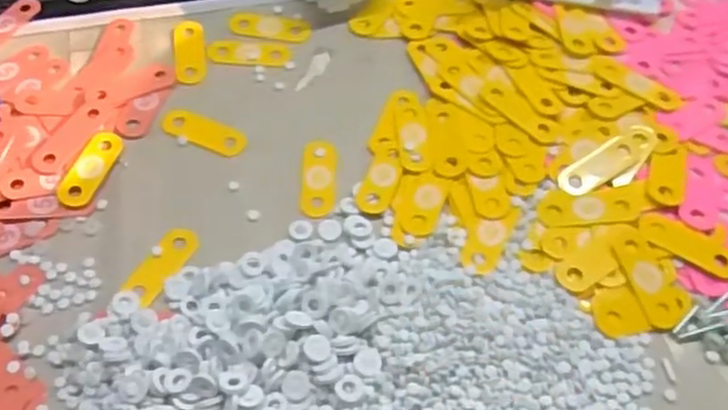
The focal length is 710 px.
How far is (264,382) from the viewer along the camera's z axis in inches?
15.18

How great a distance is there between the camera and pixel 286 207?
1.558 feet

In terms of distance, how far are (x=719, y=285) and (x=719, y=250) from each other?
2.7 cm

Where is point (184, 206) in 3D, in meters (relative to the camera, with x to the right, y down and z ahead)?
(-0.121, 0.001, 0.475)

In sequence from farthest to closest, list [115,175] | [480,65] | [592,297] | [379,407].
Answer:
[480,65]
[115,175]
[592,297]
[379,407]

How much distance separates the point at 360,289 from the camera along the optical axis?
425 millimetres

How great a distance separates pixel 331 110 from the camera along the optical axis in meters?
0.525

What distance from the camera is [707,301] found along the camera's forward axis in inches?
17.36

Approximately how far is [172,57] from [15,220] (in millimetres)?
174

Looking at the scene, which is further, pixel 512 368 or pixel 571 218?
pixel 571 218

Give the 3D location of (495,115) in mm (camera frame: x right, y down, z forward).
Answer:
(92, -63, 513)

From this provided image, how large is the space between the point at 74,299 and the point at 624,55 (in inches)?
16.87

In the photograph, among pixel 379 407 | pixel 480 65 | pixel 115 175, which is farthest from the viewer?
pixel 480 65

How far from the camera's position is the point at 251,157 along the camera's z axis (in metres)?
0.498

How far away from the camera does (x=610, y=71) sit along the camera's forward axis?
537 mm

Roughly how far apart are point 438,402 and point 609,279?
0.133 meters

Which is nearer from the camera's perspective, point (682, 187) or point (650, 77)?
point (682, 187)

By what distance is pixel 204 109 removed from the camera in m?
0.518

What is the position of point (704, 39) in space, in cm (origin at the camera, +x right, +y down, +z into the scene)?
(26.2, -12.7, 57.3)

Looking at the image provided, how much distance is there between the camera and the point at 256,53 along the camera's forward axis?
1.816 ft

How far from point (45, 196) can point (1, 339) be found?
0.340ft

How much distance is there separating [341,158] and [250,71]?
0.354 ft

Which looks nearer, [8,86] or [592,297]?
[592,297]
